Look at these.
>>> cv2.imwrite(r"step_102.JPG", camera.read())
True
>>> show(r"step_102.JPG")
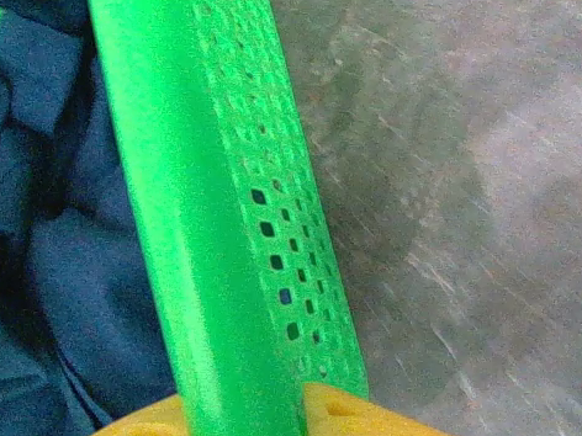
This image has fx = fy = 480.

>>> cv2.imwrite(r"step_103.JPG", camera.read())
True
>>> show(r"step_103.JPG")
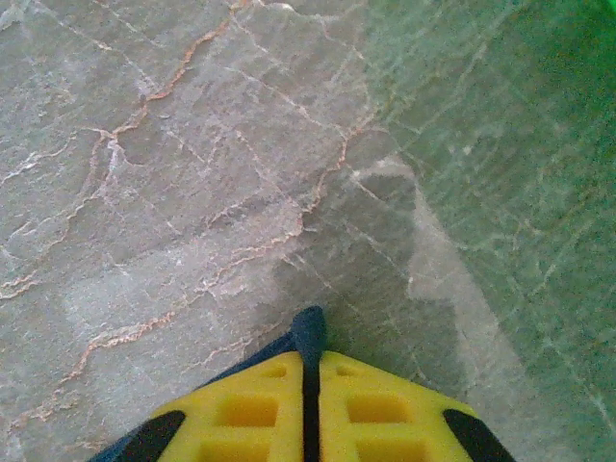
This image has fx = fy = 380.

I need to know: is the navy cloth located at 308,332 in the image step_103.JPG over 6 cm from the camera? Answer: yes
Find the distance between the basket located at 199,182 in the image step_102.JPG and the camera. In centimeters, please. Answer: 5.9 cm from the camera.
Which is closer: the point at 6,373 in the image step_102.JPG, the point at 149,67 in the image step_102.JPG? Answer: The point at 149,67 in the image step_102.JPG is nearer the lens.
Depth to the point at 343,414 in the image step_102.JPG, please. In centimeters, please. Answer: The camera is 7.9 cm from the point at 343,414 in the image step_102.JPG.
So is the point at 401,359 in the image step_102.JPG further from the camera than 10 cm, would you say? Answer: yes
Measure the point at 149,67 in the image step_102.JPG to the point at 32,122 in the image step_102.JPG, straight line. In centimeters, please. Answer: 15.5 cm or so.
